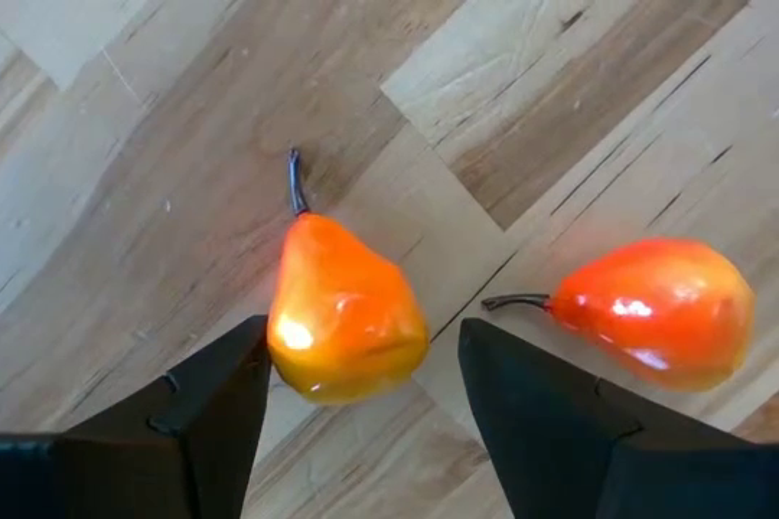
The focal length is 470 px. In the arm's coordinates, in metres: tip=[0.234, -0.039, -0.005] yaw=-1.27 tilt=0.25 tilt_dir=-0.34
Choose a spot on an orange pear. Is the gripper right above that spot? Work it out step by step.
Orange pear: pixel (341, 312)
Going straight down, the gripper lands at: (364, 344)
Error right in the picture ~ -0.010 m
Error up in the picture ~ 0.015 m
Picture right, in the arm's axes = (cos(yaw), sin(yaw)) = (cos(-1.27), sin(-1.27)) = (0.296, -0.955)
Picture up, in the arm's axes = (-sin(yaw), cos(yaw)) = (0.955, 0.296)
Move = error right * picture right + error up * picture up = -0.010 * (0.296, -0.955) + 0.015 * (0.955, 0.296) = (0.011, 0.014) m
New position = tip + move = (0.234, -0.039) + (0.011, 0.014) = (0.245, -0.025) m
Distance to move = sqrt(0.011**2 + 0.014**2) = 0.018 m
Lined up (within 0.02 m)? 0.018 < 0.02, so yes
